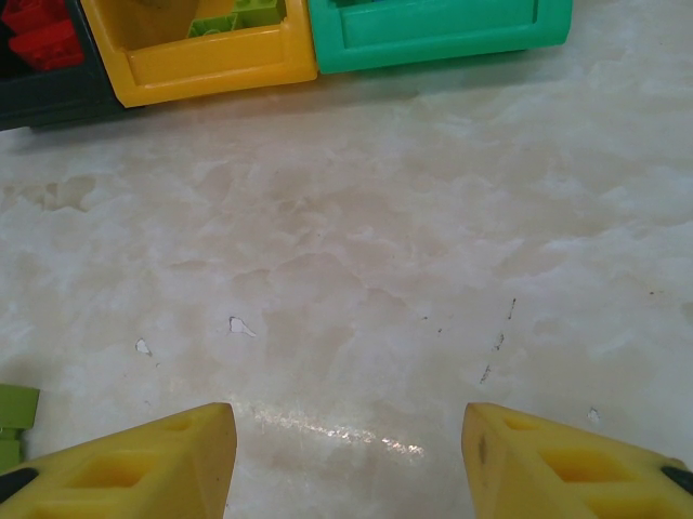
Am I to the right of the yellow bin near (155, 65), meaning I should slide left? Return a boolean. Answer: True
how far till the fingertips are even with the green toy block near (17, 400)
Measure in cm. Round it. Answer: About 9 centimetres.
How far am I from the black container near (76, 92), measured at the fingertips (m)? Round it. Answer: About 0.26 metres.
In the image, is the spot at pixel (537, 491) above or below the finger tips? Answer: Below.
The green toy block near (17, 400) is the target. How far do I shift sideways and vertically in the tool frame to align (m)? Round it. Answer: Left by 0.16 metres / down by 0.08 metres.
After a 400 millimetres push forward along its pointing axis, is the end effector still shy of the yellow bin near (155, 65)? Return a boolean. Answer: False
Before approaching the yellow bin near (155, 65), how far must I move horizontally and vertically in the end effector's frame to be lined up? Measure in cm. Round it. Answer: Left by 10 centimetres / up by 7 centimetres.
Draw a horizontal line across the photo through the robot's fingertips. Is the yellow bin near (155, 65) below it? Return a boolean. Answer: False.
